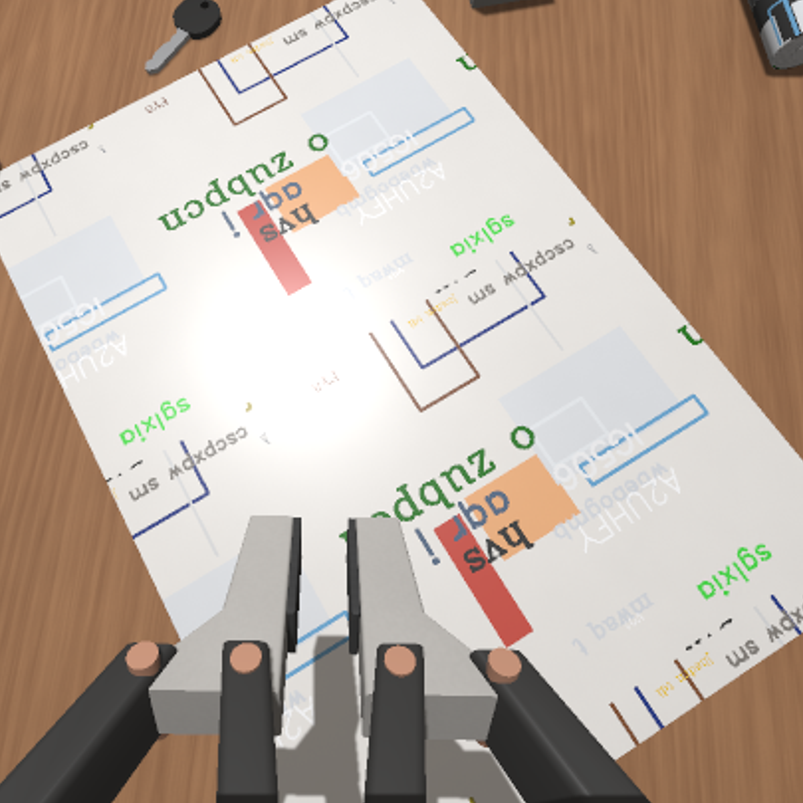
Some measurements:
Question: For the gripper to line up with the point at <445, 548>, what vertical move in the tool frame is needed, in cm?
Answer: A correction of 6.0cm down.

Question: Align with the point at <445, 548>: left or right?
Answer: Going by the photo, right.

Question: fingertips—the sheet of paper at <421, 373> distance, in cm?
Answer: It's 10.5cm.

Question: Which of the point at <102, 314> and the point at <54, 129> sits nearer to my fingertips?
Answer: Closer one's the point at <102, 314>.

